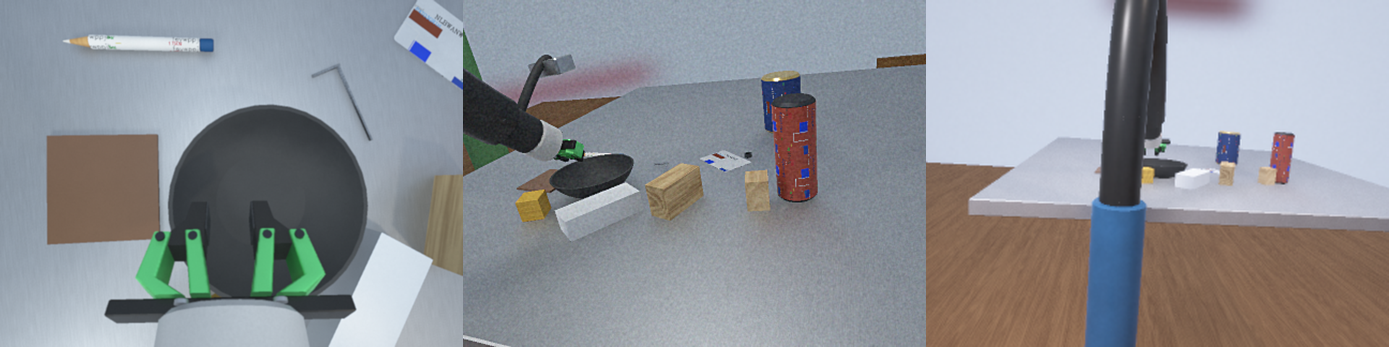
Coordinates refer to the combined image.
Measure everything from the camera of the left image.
**If you measured straight from point <32, 324> to the pen @ <145, 43> with a ruler, what would you get? Round it.**
23cm.

**How much farther from the camera is the card @ <434, 39> than the block @ <374, 293>? Round it.**
4cm.

**Judging from the image, how far is the tile @ <102, 187> from the block @ <374, 293>? Round it.**
22cm.

**How far is the tile @ <102, 187> from me, looking through this camera? Round it.**
18cm.

